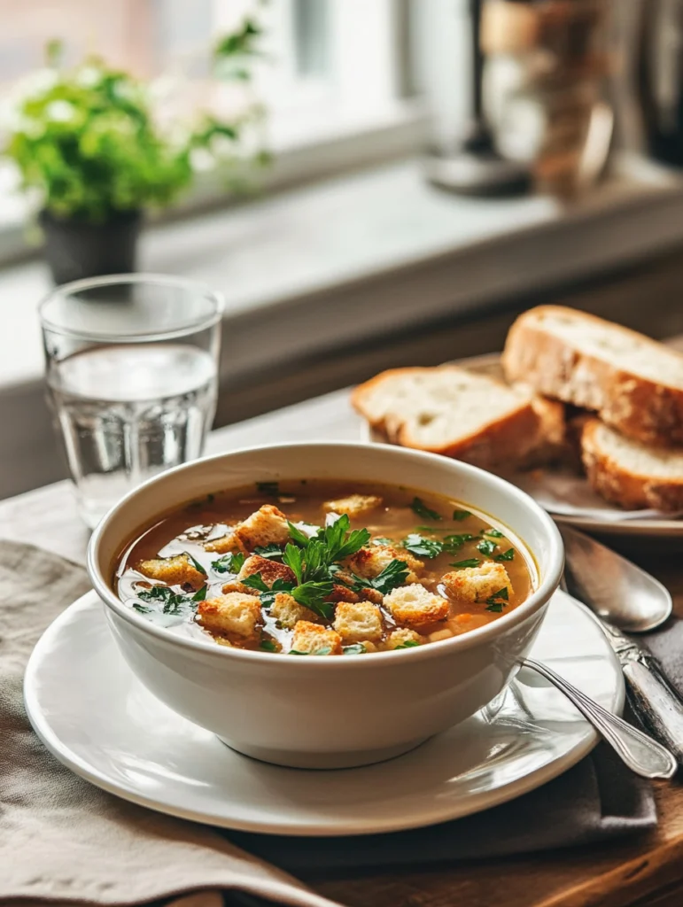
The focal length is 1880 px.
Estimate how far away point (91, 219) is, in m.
1.21
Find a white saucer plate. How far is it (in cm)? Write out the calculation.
Position in the image: (310, 801)
Endpoints: (38, 732), (592, 742)
Span in the image = √((592 - 38)² + (742 - 732)²) = 554 px
Physical span ≈ 17.9 cm
Depth = focal length × physical span / span in the image = 1880 × 17.9 / 554 = 60.7 cm
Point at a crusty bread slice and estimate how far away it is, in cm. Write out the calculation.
Position in the image: (451, 414)
Endpoints: (353, 392), (536, 432)
Span in the image = √((536 - 353)² + (432 - 392)²) = 187 px
Physical span ≈ 8.9 cm
Depth = focal length × physical span / span in the image = 1880 × 8.9 / 187 = 89.5 cm
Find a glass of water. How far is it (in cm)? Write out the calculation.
Position in the image: (129, 379)
Endpoints: (93, 526), (148, 275)
Span in the image = √((148 - 93)² + (526 - 275)²) = 257 px
Physical span ≈ 11.1 cm
Depth = focal length × physical span / span in the image = 1880 × 11.1 / 257 = 81.2 cm
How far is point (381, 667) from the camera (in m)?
0.57
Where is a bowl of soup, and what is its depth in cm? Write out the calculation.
Position in the image: (324, 595)
Endpoints: (103, 595), (556, 588)
Span in the image = √((556 - 103)² + (595 - 588)²) = 453 px
Physical span ≈ 15.3 cm
Depth = focal length × physical span / span in the image = 1880 × 15.3 / 453 = 63.5 cm
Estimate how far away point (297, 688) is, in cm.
57.4
